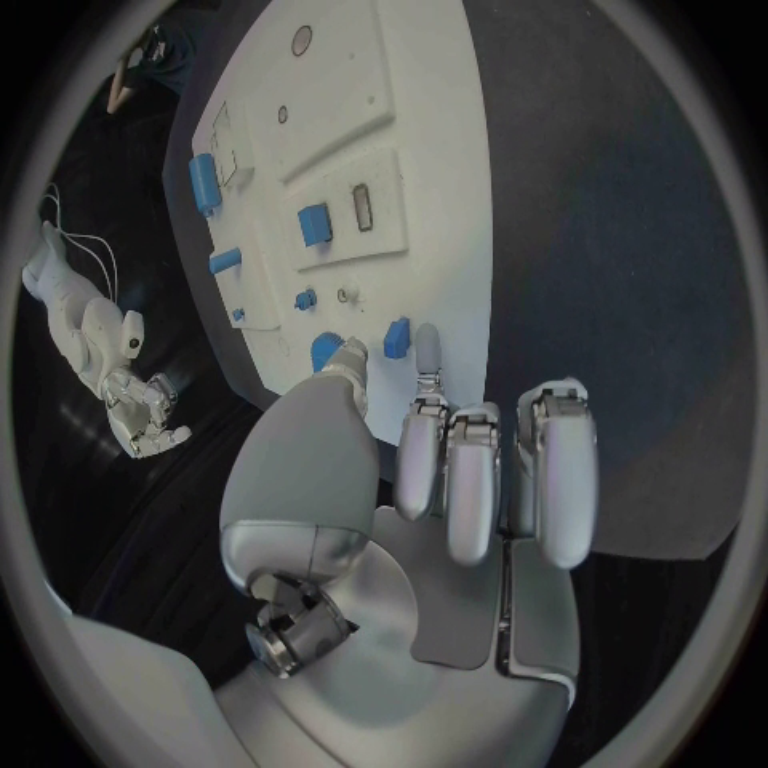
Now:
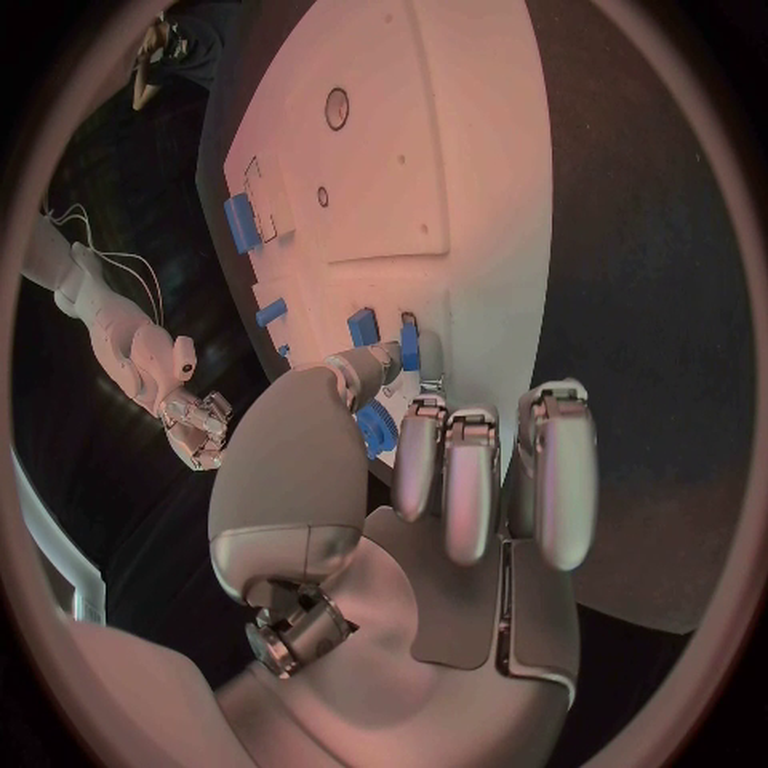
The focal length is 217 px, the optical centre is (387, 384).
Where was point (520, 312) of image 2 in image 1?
[469, 146]
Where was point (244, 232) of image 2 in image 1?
[204, 189]
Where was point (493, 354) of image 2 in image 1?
[450, 201]
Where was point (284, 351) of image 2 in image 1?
[238, 316]
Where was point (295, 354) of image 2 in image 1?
[250, 318]
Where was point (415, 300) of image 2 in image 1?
[365, 171]
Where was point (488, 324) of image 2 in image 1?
[440, 169]
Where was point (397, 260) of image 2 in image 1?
[348, 145]
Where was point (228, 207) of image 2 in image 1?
[192, 165]
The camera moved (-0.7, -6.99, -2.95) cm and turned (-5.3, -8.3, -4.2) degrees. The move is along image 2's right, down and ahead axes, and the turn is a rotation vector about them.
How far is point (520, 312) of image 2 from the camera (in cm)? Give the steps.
Match in image 1: (469, 146)
Lens distortion: too large to triangulate
Depth ≈ 9.2 cm
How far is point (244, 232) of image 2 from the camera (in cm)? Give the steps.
Match in image 1: (204, 189)
Lens distortion: too large to triangulate
Depth ≈ 19.6 cm
